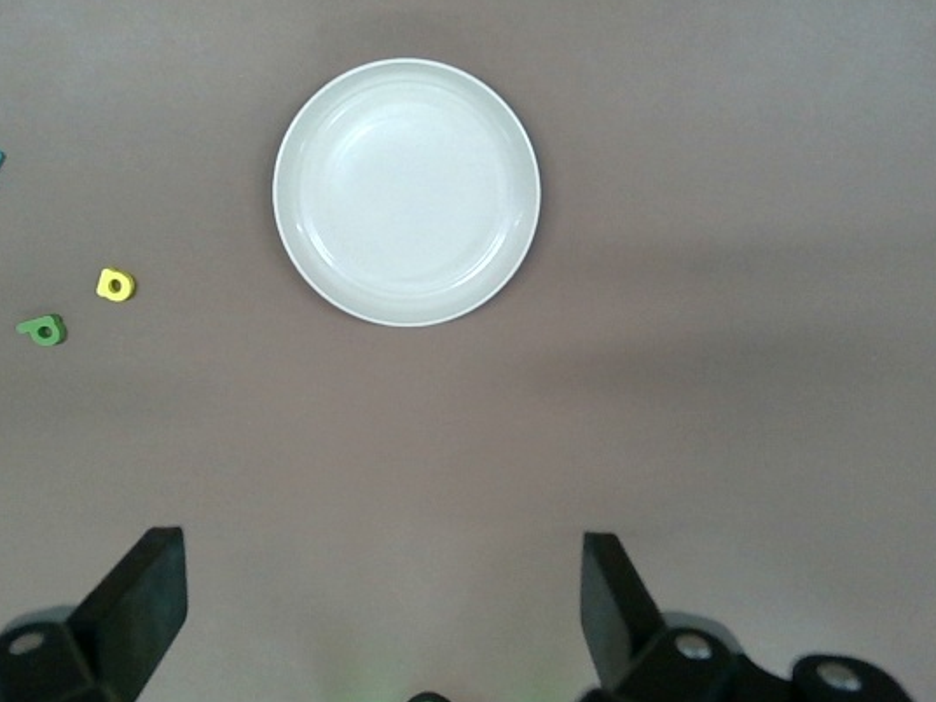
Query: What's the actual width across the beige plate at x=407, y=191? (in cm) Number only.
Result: 19.8
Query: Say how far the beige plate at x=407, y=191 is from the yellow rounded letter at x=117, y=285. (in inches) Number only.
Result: 9.7
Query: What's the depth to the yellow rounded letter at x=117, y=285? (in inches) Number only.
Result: 21.4
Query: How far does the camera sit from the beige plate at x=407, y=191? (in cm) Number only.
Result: 51.8
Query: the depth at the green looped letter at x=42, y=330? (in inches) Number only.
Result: 21.6
